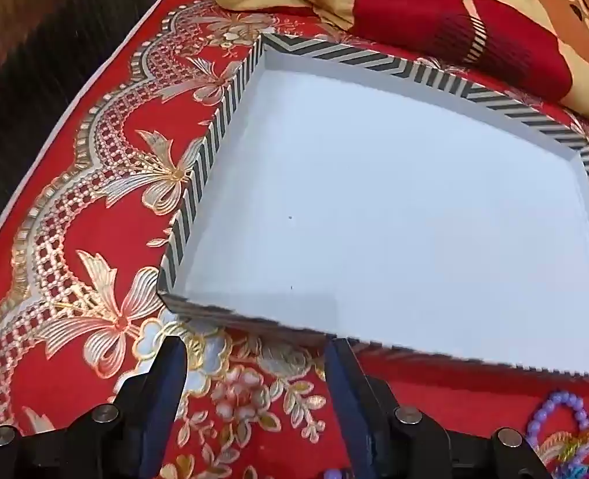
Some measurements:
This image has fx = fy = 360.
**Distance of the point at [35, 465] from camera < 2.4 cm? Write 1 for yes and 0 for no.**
0

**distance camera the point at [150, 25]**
32.9 cm

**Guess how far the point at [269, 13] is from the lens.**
34.7 cm

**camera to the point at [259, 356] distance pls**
17.7 cm

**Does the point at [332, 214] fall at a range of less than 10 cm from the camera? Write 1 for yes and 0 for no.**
0

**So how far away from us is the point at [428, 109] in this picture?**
28.2 cm

